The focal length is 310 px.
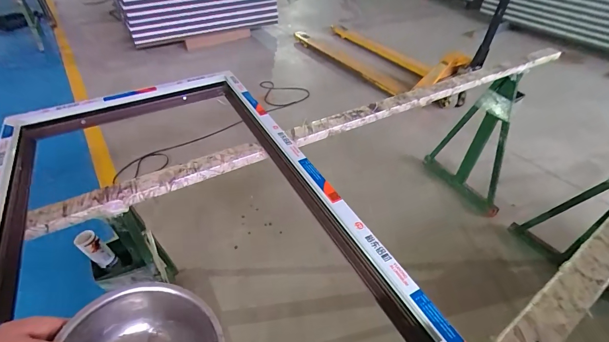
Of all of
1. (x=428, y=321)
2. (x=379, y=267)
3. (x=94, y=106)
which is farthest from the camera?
(x=94, y=106)

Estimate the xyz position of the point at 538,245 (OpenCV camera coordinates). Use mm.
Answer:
(1173, 375, 1549)

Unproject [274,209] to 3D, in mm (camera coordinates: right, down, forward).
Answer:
(-171, 217, 1729)

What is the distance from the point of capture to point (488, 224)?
172.3 centimetres

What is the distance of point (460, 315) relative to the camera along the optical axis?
4.463ft

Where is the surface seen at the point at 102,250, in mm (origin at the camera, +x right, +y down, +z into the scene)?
(-563, 222, 859)

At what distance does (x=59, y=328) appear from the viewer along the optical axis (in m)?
0.358

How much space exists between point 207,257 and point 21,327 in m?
1.191

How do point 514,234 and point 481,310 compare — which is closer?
point 481,310

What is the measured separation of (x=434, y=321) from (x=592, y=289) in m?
0.363

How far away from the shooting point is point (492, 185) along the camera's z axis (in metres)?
1.691

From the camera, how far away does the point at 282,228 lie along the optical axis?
1658mm

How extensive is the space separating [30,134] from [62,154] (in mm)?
857

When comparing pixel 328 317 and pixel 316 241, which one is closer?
pixel 328 317

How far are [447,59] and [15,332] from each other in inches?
113.16

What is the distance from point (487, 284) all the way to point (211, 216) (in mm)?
1497

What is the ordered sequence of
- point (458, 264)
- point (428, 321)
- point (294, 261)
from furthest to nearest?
point (458, 264)
point (294, 261)
point (428, 321)

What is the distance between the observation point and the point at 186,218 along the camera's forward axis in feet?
4.985

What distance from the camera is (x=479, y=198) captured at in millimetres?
1802

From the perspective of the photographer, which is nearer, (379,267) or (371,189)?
(379,267)

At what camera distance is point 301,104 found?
2681 mm

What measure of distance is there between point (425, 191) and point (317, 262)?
31.79 inches

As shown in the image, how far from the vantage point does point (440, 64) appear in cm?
252.9
